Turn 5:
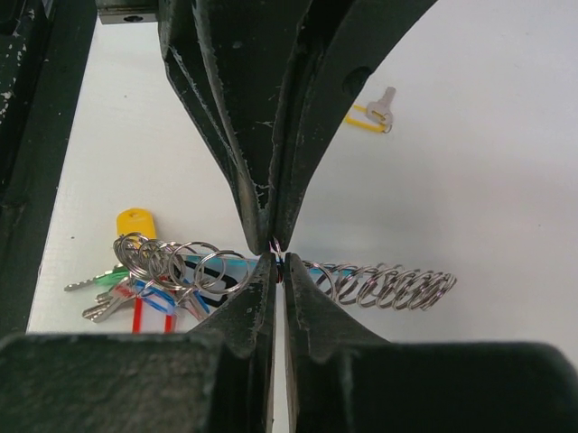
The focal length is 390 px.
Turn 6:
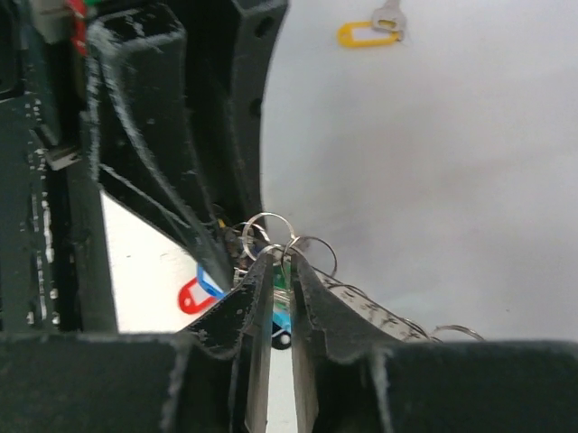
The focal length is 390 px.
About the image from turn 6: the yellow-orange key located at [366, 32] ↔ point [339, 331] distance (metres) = 0.294
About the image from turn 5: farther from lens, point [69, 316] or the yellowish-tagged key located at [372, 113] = yellowish-tagged key located at [372, 113]
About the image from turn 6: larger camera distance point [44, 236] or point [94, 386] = point [44, 236]
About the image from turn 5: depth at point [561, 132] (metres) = 0.435
